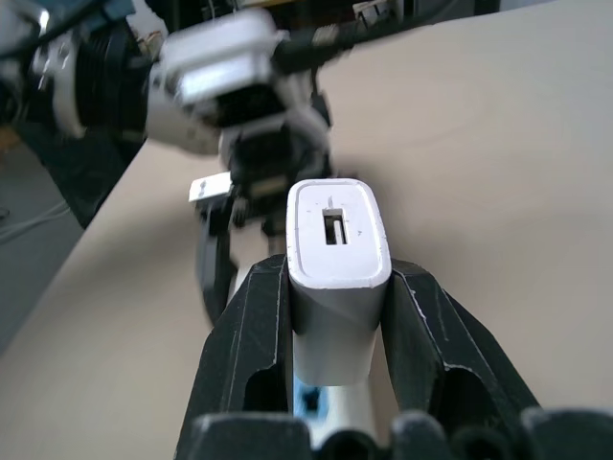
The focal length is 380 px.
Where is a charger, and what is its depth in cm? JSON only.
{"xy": [339, 264], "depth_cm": 8.3}
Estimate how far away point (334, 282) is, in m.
0.080
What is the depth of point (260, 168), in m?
0.189
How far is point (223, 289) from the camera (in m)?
0.173
